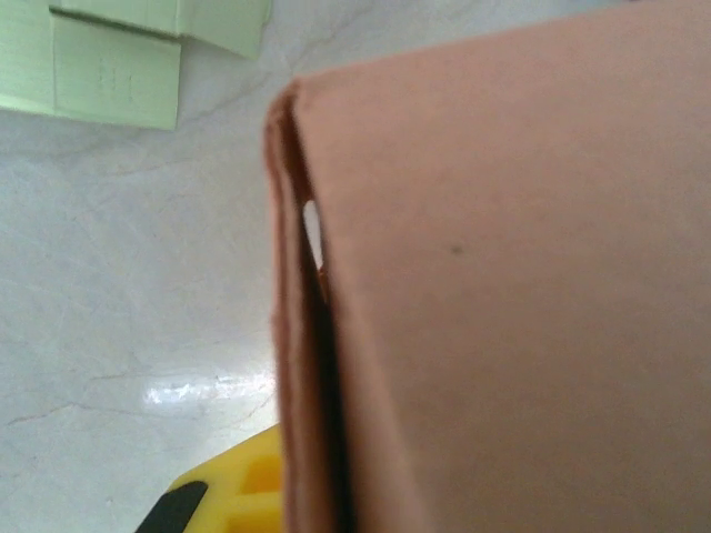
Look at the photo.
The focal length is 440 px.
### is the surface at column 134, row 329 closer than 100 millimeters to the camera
No.

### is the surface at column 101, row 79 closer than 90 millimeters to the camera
No.

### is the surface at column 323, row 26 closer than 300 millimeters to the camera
Yes.

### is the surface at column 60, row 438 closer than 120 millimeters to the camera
No.

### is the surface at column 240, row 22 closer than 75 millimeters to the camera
No.

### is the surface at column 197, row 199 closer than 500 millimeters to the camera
Yes.

